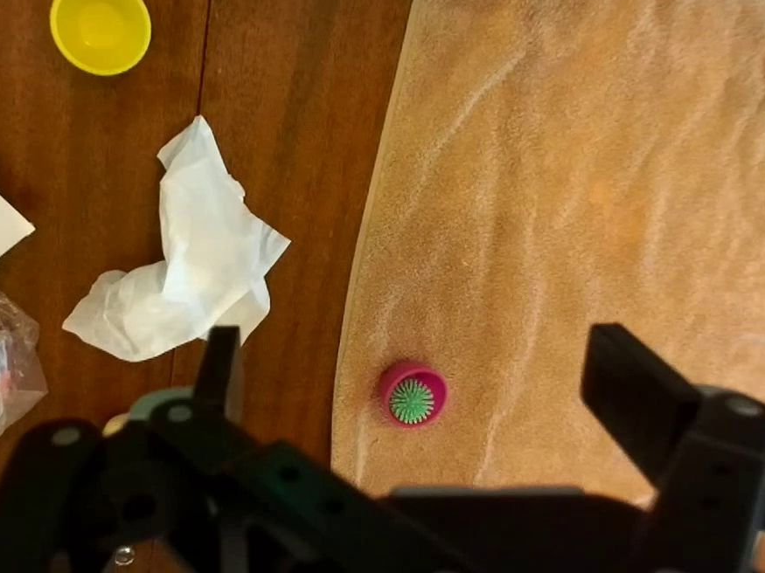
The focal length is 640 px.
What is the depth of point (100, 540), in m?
0.112
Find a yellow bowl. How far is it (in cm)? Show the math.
Position in the image: (100, 25)
Opposite edges: (50, 24), (150, 24)
Apparent size = 150 - 50 = 100 px
Physical size: about 6.1 cm
Depth = focal length * physical size / apparent size = 640 * 6.1 / 100 = 39.0 cm
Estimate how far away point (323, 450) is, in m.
0.598
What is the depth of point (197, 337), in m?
0.477
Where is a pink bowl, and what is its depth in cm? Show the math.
Position in the image: (438, 380)
Opposite edges: (377, 394), (447, 394)
Apparent size = 447 - 377 = 70 px
Physical size: about 6.2 cm
Depth = focal length * physical size / apparent size = 640 * 6.2 / 70 = 56.7 cm
